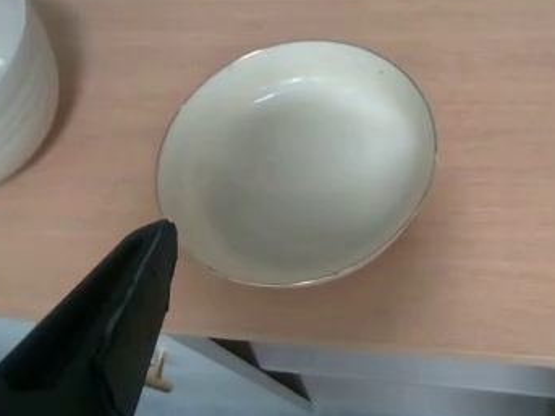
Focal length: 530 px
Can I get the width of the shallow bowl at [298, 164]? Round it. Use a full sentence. From the image, the width of the shallow bowl at [298, 164] is estimated at 6 inches.
